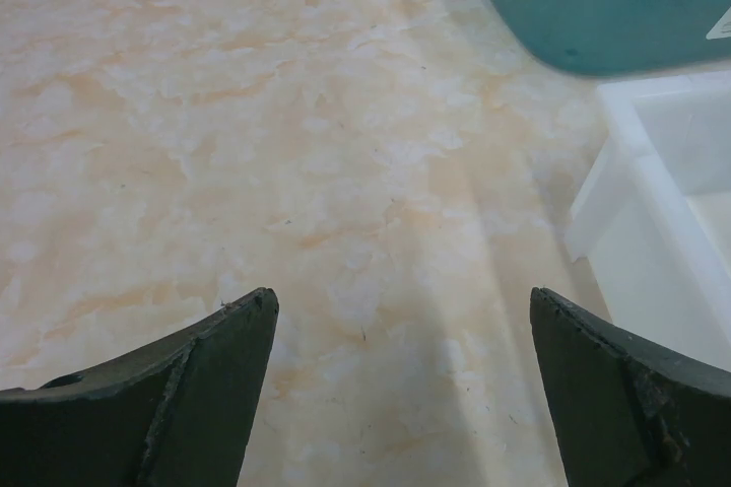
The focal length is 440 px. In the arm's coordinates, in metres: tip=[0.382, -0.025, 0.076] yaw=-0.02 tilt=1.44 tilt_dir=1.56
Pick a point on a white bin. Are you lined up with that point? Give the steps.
White bin: at (696, 230)
Where the gripper would land if lowered vertically: (408, 356)
Offset right in the image ≈ 0.095 m
Offset up in the image ≈ 0.013 m
Image right, in the arm's axes = (cos(yaw), sin(yaw)) = (cos(-0.02), sin(-0.02)) = (1.000, -0.020)
Image up, in the arm's axes = (-sin(yaw), cos(yaw)) = (0.020, 1.000)
Move = offset right * image right + offset up * image up = 0.095 * (1.000, -0.020) + 0.013 * (0.020, 1.000) = (0.095, 0.011) m
Goal = tip + move = (0.382, -0.025) + (0.095, 0.011) = (0.477, -0.014) m
Distance to move = sqrt(0.095^2 + 0.011^2) = 0.096 m
Lined up (within 0.02 m)? 0.096 >= 0.02, so no
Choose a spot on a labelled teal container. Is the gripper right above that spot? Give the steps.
Labelled teal container: at (598, 38)
Where the gripper would land if lowered vertically: (408, 356)
Offset right in the image ≈ 0.112 m
Offset up in the image ≈ 0.171 m
Image right, in the arm's axes = (cos(yaw), sin(yaw)) = (cos(-0.02), sin(-0.02)) = (1.000, -0.020)
Image up, in the arm's axes = (-sin(yaw), cos(yaw)) = (0.020, 1.000)
Move = offset right * image right + offset up * image up = 0.112 * (1.000, -0.020) + 0.171 * (0.020, 1.000) = (0.115, 0.169) m
Goal = tip + move = (0.382, -0.025) + (0.115, 0.169) = (0.497, 0.144) m
Distance to move = sqrt(0.115^2 + 0.169^2) = 0.204 m
Lined up (within 0.02 m)? 0.204 >= 0.02, so no
